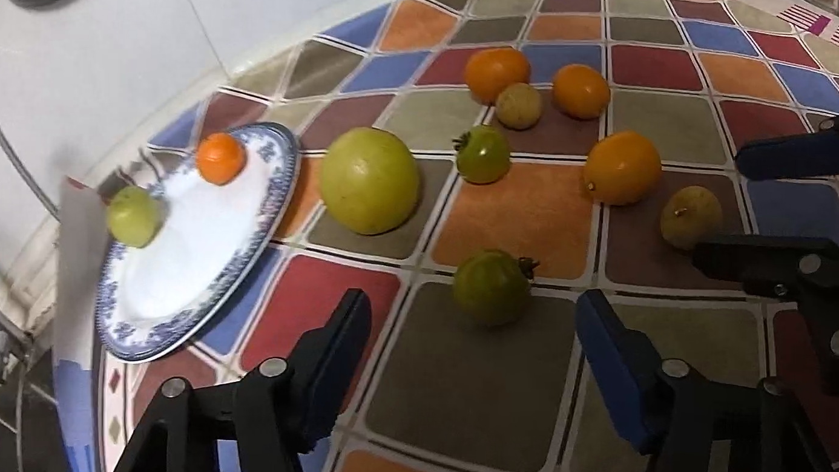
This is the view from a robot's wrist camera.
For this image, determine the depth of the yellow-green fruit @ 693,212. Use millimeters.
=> About 128 millimeters.
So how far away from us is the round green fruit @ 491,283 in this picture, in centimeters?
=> About 12.6 centimeters.
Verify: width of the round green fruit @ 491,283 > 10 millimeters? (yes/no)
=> Yes.
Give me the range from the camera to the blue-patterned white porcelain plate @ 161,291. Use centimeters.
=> About 17.9 centimeters.
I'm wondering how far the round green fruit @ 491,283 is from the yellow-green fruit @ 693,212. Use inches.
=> About 3.3 inches.
